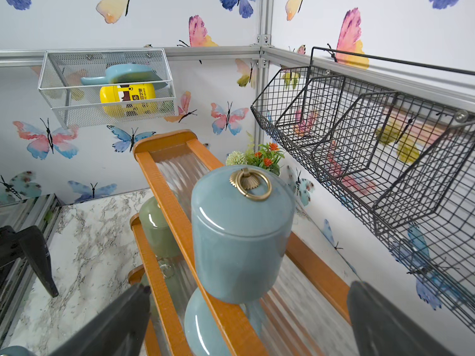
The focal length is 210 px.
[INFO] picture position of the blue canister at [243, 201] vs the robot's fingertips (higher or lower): higher
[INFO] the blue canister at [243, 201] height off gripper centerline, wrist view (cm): up: 1.4
